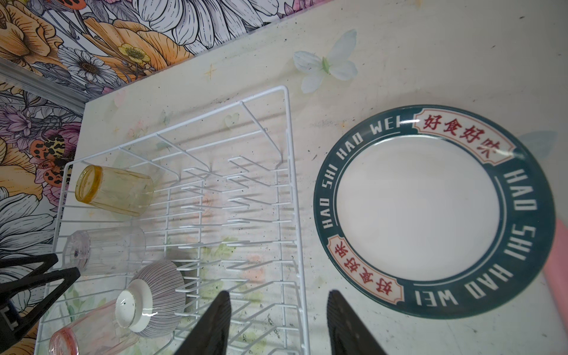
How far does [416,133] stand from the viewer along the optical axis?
0.736ft

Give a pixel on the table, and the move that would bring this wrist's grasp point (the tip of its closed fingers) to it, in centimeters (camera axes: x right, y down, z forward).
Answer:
[399, 61], offset (17.0, -21.5, 18.3)

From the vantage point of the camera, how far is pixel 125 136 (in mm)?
518

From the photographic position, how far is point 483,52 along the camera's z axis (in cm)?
24.1

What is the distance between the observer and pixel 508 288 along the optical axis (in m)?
0.17

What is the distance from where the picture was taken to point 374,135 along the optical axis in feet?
0.78

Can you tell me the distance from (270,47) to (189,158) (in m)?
0.26

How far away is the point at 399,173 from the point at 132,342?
1.604ft

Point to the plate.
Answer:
(418, 209)

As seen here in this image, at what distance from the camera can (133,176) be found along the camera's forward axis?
37.2 centimetres

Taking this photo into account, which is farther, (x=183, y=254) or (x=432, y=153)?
(x=183, y=254)

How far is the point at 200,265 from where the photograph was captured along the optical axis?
34.9cm

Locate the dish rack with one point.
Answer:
(288, 154)

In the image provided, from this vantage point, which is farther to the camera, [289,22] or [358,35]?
[289,22]

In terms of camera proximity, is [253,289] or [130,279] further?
[130,279]

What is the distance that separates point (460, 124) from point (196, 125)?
1.389 feet

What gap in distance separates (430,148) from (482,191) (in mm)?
60

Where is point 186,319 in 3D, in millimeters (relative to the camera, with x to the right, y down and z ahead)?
(-161, 215, 347)

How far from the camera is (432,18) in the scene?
0.27 m

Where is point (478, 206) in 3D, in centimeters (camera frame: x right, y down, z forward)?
(19.7, 1.6, 19.6)
